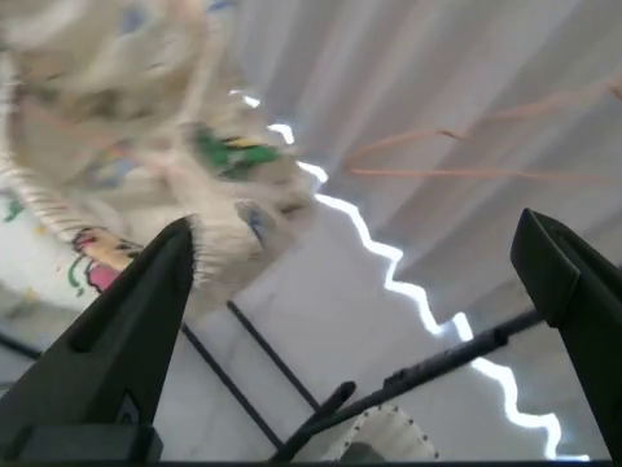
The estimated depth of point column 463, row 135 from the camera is 966 millimeters.
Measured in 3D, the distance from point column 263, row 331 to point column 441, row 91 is 788 millimeters.
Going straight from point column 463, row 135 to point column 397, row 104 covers 189 millimeters.
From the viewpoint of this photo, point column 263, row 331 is 1198 millimeters away.
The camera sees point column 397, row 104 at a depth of 1047 millimeters.
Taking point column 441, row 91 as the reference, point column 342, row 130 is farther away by 248 millimeters.
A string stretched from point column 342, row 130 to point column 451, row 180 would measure 350 millimeters.
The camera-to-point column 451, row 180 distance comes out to 1041 millimeters.
